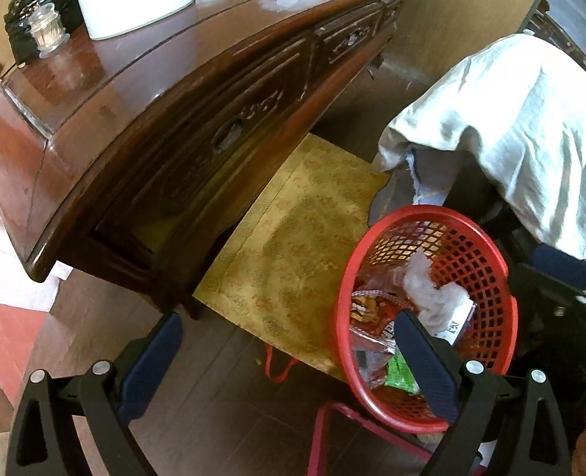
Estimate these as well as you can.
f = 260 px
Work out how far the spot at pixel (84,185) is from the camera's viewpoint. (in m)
0.115 m

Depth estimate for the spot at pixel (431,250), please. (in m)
0.281 m

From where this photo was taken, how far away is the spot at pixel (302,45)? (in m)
0.261 m

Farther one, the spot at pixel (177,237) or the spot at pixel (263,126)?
the spot at pixel (263,126)

